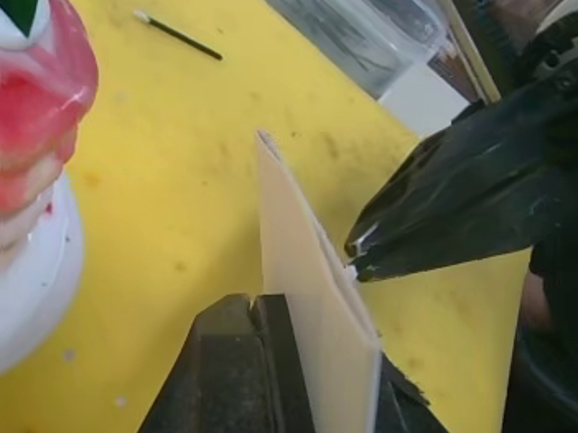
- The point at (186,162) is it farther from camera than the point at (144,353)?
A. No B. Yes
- B
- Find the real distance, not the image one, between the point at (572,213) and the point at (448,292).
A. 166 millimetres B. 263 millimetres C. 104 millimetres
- A
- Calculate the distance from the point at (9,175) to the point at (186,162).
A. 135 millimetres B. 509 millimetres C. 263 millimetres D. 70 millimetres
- A
